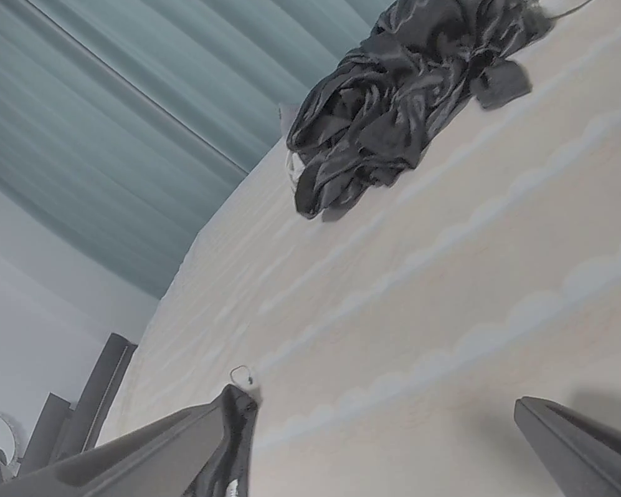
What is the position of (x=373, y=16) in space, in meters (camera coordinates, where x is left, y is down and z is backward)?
(-0.241, -0.994, -1.185)

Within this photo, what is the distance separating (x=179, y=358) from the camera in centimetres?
58.2

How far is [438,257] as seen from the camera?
187 mm

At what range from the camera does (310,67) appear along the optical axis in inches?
54.37

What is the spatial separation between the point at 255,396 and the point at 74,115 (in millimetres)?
2163

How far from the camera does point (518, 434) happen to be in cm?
9.6

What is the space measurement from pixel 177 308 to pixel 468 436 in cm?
90.1

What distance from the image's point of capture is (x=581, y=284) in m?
0.10

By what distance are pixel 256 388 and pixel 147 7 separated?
5.750 feet

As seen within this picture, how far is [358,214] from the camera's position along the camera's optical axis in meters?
0.31

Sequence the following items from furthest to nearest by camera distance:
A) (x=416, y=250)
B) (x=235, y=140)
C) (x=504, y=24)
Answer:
(x=235, y=140)
(x=504, y=24)
(x=416, y=250)

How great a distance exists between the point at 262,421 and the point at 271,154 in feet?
3.68

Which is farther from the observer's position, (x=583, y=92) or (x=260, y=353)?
(x=260, y=353)

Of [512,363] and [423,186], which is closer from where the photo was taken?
[512,363]

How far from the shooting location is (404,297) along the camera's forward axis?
193 mm

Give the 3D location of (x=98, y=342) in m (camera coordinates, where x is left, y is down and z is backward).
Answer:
(1.699, 0.732, -2.321)

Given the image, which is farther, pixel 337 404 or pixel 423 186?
pixel 423 186

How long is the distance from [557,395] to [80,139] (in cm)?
238.9

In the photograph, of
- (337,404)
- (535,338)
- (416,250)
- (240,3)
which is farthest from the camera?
(240,3)

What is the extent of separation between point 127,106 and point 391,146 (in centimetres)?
184.8

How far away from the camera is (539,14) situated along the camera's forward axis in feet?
0.69

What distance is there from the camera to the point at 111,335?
239.1 cm

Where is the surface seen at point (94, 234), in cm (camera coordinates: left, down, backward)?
(166.5, -10.1, -228.9)
